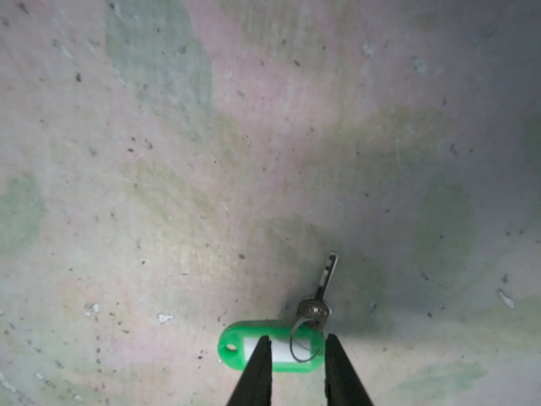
**what depth is the spot at pixel (489, 172) at**
0.082 m

**In this image, which is closer: the spot at pixel (395, 113) or the spot at pixel (103, 336)?**
the spot at pixel (395, 113)

**Camera distance of the green-tagged key at pixel (283, 353)?**
0.103 m

**What's the distance from my viewpoint to the spot at pixel (318, 373)?**
0.108 m

**Depth estimate for the spot at pixel (55, 245), please.**
0.105 m

